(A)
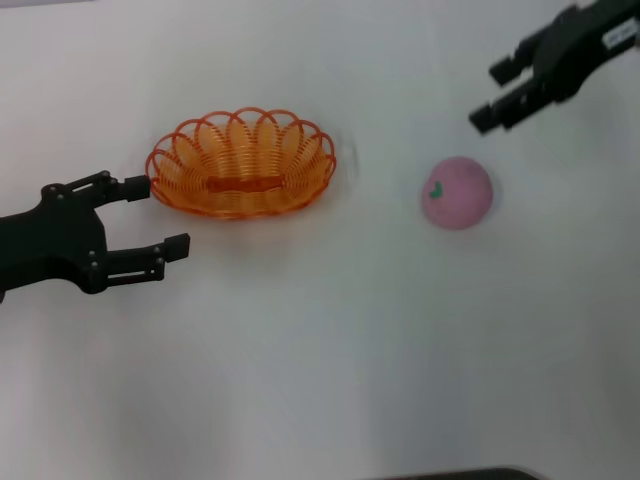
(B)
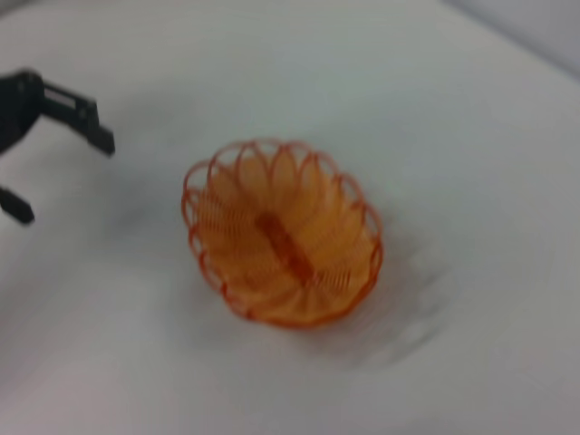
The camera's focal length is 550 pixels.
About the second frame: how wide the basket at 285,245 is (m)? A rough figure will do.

0.14

